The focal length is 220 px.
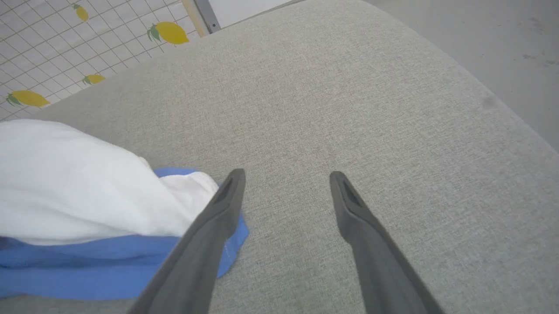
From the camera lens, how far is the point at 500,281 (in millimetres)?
126

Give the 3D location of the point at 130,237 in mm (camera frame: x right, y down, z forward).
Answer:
(-113, 61, 159)

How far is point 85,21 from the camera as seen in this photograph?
63.9 centimetres

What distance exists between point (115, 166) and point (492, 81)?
957 mm

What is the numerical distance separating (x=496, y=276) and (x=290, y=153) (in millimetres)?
161

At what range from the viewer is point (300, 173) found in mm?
179

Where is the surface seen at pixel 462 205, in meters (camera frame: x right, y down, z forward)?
(0.132, 0.036, 0.153)

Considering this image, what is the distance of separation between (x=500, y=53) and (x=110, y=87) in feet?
3.608

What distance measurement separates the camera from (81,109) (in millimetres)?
297

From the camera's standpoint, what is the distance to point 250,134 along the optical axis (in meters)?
0.207

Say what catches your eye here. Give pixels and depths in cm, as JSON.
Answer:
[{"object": "garment", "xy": [65, 174], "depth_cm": 14.0}]

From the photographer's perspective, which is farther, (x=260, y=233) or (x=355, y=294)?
(x=260, y=233)

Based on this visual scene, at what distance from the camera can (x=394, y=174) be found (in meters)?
0.170

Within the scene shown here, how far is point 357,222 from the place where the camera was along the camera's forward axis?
0.258ft

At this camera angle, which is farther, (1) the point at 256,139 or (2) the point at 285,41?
(2) the point at 285,41

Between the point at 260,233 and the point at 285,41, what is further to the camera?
the point at 285,41

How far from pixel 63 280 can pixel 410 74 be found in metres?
0.357

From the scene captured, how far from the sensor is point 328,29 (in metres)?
0.290
